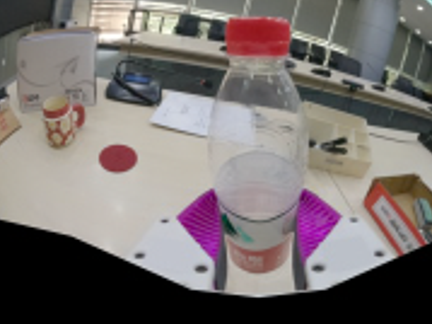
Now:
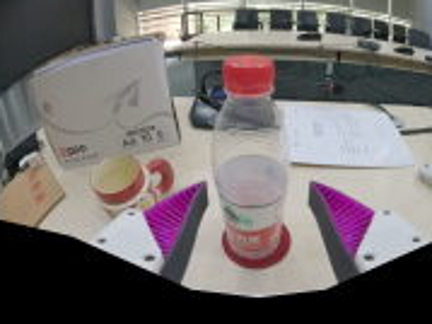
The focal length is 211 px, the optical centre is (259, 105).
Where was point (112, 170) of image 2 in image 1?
[54, 102]
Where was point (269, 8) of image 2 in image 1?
[211, 18]
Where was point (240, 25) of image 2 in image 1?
[179, 30]
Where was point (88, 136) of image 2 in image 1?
[42, 89]
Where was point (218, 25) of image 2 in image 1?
[160, 26]
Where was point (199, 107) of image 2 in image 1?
[112, 85]
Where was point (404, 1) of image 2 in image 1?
[346, 29]
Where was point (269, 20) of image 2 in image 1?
[208, 30]
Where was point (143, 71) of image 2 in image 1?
[81, 51]
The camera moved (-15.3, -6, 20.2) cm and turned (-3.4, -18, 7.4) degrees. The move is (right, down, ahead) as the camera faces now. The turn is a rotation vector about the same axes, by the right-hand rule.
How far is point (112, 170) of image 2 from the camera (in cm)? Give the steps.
Match in image 1: (54, 102)
Lens distortion: too large to triangulate
Depth by eye ≈ 21.9 cm
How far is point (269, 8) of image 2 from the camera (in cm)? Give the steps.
Match in image 1: (211, 18)
Lens distortion: too large to triangulate
Depth by eye ≈ 428.8 cm
